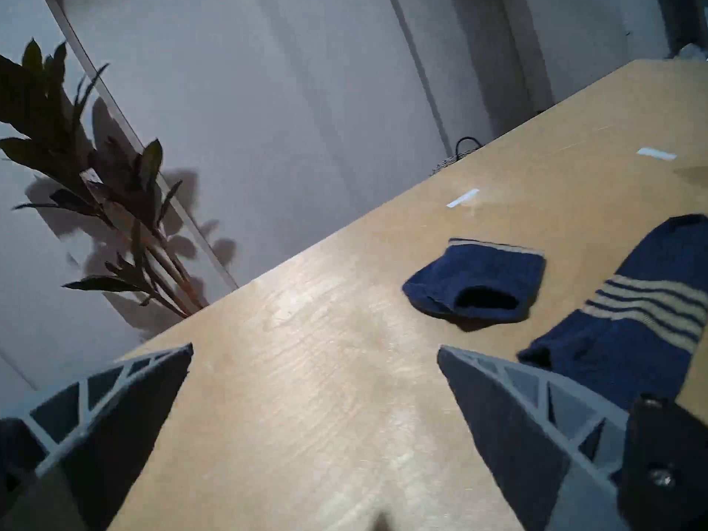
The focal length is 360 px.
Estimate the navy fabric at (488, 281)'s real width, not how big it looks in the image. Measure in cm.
The estimated width of the navy fabric at (488, 281) is 10.8 cm.

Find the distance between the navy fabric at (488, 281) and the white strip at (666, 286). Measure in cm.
A string stretched from the navy fabric at (488, 281) to the white strip at (666, 286) would measure 11.8 cm.

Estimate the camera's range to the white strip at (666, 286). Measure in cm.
The distance from the camera to the white strip at (666, 286) is 19.8 cm.

